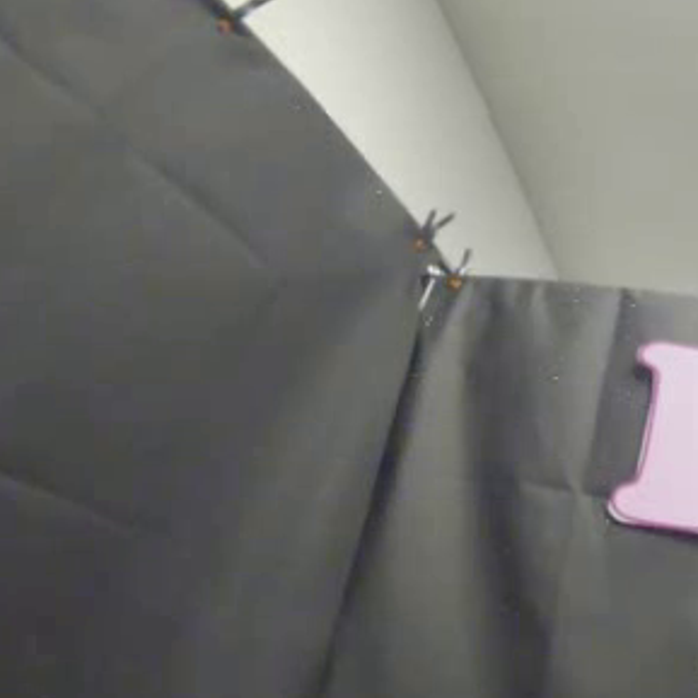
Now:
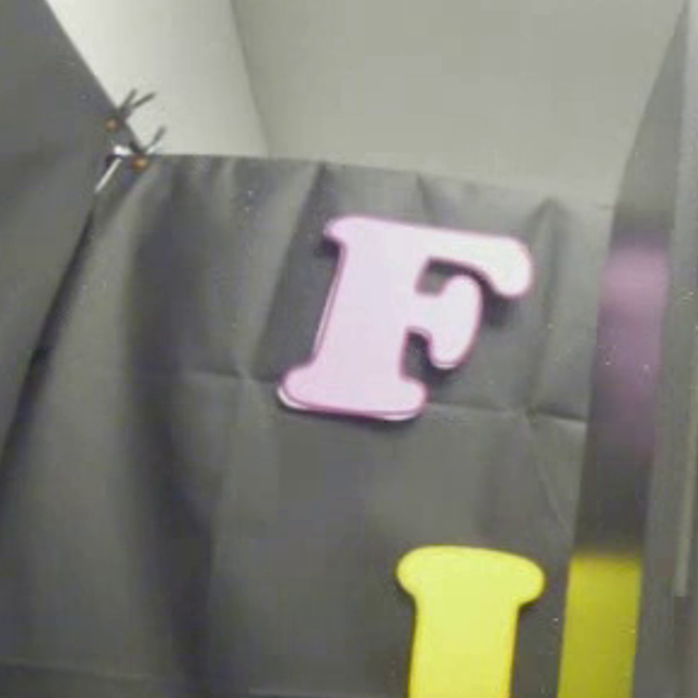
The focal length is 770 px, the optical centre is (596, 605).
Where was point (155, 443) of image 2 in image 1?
[499, 549]
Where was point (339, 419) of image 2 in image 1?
[664, 533]
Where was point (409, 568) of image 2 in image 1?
out of view
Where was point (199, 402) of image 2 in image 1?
[536, 513]
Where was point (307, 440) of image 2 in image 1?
[635, 551]
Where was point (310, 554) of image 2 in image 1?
[637, 653]
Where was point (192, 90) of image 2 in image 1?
[487, 213]
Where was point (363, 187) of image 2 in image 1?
[665, 313]
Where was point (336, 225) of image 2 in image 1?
[647, 351]
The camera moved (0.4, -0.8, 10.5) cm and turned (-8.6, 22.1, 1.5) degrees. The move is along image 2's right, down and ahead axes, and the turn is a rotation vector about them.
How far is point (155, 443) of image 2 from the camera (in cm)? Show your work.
Same point in image 1: (499, 549)
Lens distortion: too large to triangulate
Depth: about 78.7 cm
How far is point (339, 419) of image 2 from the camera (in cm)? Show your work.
Same point in image 1: (664, 533)
Lens distortion: too large to triangulate
Depth: about 87.1 cm
